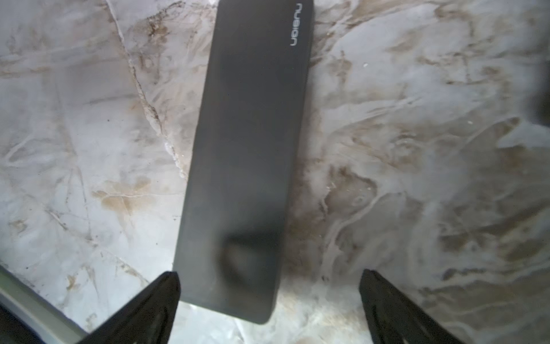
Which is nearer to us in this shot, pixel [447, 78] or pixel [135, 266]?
Pixel [447, 78]
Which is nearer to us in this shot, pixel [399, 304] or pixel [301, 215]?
Pixel [399, 304]
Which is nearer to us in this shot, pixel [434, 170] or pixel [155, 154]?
Pixel [434, 170]
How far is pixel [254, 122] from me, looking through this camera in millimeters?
124mm
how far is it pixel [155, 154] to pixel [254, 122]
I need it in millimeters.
97mm
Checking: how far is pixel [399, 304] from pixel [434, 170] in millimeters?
93mm
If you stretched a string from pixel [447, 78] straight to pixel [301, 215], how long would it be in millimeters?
132mm
